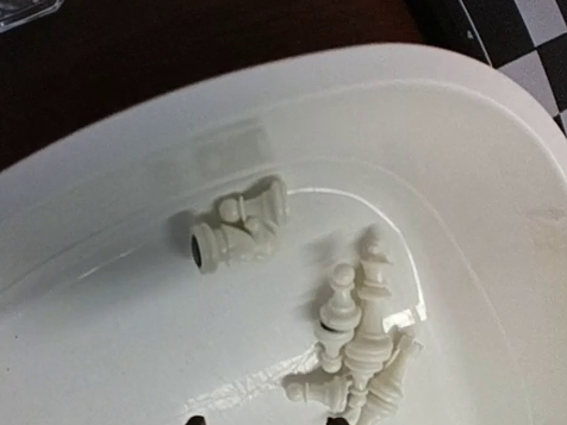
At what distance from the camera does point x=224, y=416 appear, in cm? 15.2 centimeters
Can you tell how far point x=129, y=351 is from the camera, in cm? 14.1 centimeters
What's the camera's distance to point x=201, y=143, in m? 0.067 meters
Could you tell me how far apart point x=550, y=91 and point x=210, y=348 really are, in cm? 18.8 centimeters
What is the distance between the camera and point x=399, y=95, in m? 0.081 meters
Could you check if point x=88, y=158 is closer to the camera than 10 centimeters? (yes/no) yes
